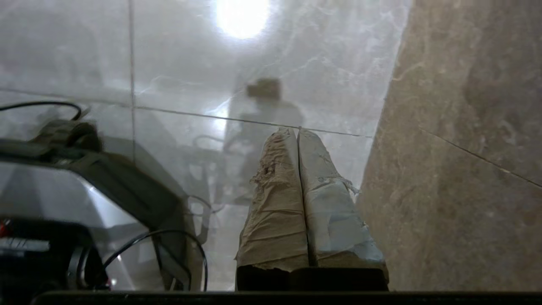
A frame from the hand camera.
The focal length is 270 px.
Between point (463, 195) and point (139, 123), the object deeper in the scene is point (139, 123).
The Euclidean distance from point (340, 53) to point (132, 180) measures 487 millimeters.
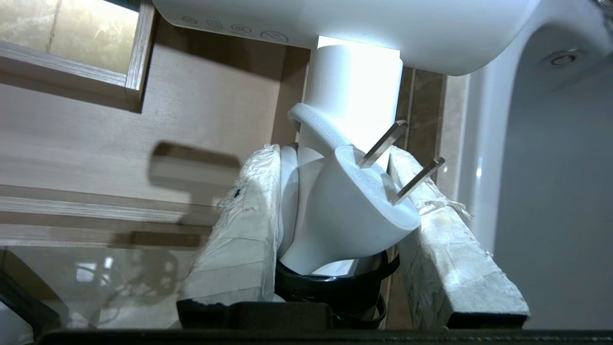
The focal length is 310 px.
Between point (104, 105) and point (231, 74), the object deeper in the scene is point (231, 74).
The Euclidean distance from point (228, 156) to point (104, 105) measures 209 millimeters.
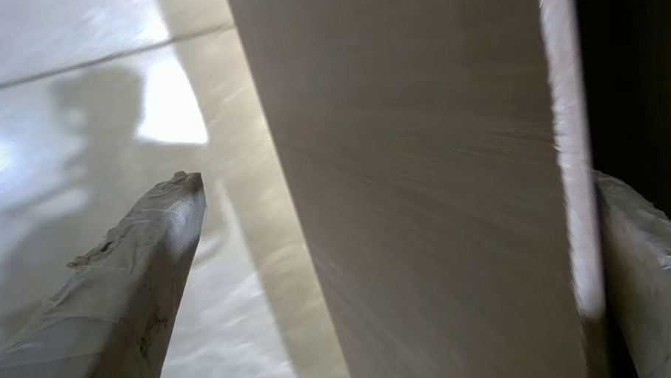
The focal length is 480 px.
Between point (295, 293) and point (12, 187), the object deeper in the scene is point (295, 293).
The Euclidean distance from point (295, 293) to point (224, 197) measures 129 millimeters.
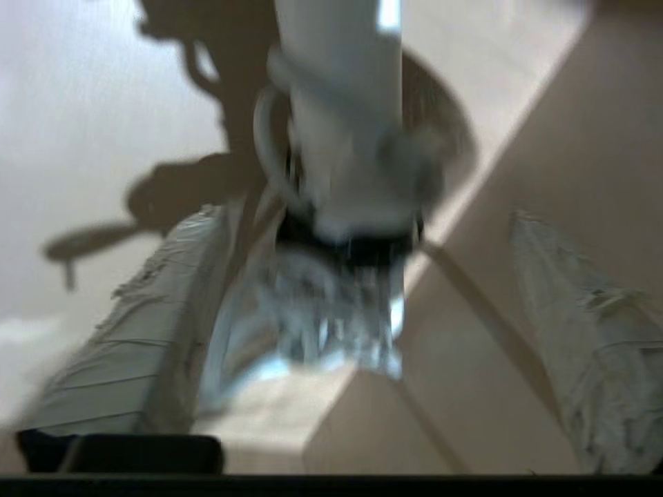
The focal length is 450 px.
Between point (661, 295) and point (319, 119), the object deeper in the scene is point (661, 295).
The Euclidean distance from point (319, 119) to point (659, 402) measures 90 millimeters.
